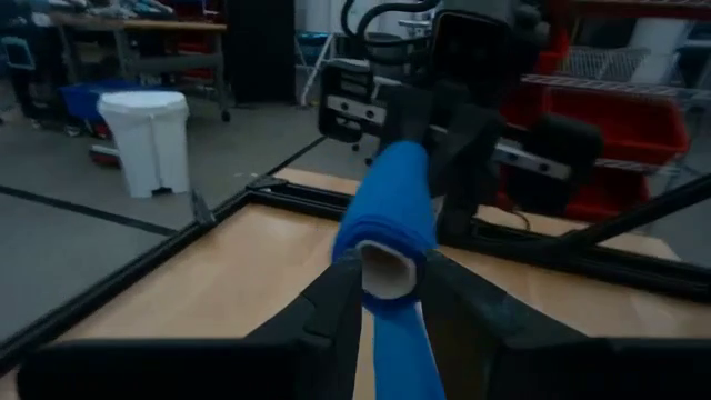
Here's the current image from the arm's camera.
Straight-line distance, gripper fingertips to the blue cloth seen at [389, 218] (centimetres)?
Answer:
I estimate 1.8 centimetres.
